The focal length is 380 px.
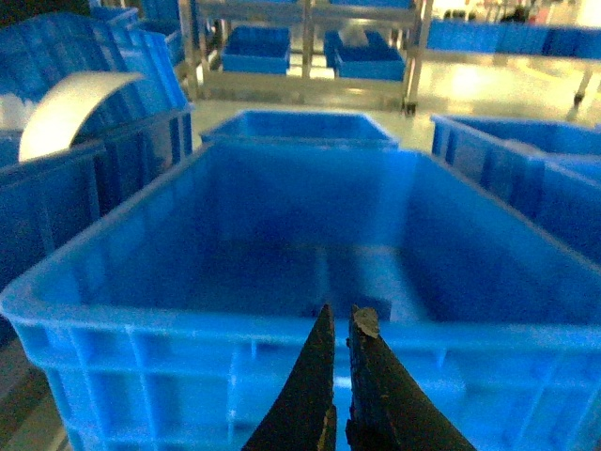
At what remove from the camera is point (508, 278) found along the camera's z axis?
306 millimetres

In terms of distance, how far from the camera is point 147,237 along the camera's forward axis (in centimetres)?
30.5

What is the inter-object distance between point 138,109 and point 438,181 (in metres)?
0.52

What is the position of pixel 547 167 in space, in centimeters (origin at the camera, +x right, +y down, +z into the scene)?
(32.0, -9.0, 50.6)

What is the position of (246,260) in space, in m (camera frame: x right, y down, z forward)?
(-0.090, 0.038, 0.545)

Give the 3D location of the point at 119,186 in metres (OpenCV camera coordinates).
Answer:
(-0.292, -0.074, 0.584)

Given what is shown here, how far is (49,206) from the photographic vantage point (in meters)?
0.42

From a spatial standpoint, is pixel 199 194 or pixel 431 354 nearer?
pixel 431 354

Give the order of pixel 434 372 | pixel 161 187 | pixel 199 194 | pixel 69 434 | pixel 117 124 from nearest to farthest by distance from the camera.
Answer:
pixel 434 372, pixel 69 434, pixel 161 187, pixel 199 194, pixel 117 124

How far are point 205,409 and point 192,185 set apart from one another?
0.29m

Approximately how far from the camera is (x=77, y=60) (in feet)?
1.77

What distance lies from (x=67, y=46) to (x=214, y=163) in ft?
0.87

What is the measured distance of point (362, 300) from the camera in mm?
472

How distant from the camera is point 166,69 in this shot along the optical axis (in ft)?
2.71

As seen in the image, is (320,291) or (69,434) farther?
(320,291)

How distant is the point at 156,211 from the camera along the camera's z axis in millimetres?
319

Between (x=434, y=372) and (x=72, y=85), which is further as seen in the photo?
(x=72, y=85)

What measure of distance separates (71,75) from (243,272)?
1.165ft

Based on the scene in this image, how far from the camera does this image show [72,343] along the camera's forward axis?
0.526 feet

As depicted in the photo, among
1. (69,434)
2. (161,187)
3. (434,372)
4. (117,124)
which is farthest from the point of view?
(117,124)

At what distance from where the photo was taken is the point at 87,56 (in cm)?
55.4

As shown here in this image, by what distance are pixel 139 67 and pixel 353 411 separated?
2.598 feet

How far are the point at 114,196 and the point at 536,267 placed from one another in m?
0.56
